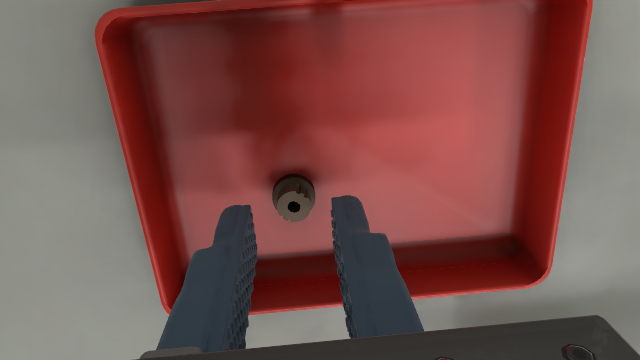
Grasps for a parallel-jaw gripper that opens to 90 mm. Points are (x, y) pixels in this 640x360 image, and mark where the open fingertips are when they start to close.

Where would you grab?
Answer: [[246, 188], [341, 192]]

